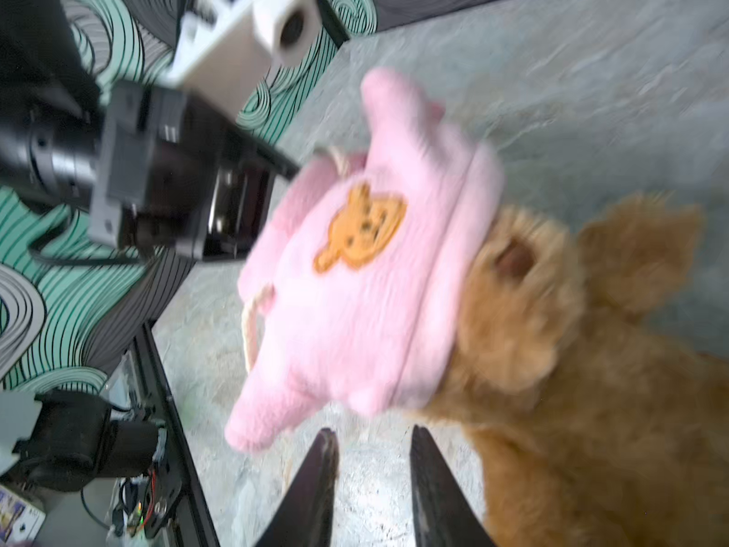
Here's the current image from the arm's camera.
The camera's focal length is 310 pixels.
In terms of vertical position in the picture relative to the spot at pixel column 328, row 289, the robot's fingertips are further down.
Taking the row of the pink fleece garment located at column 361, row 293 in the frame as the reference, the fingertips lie below it.
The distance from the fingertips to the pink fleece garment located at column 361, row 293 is 0.05 meters.
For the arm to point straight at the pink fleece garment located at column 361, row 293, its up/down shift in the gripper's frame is 0.03 meters up.
